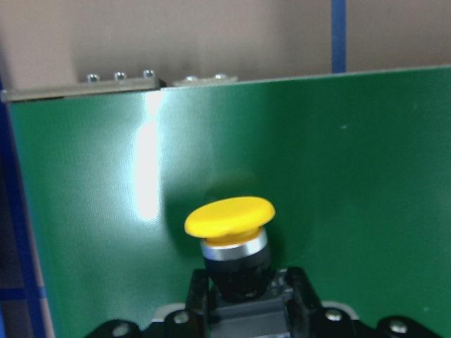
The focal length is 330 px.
The real-world length of the yellow button comes to approximately 42 millimeters.
In camera coordinates, the yellow button has a depth of 142 millimeters.
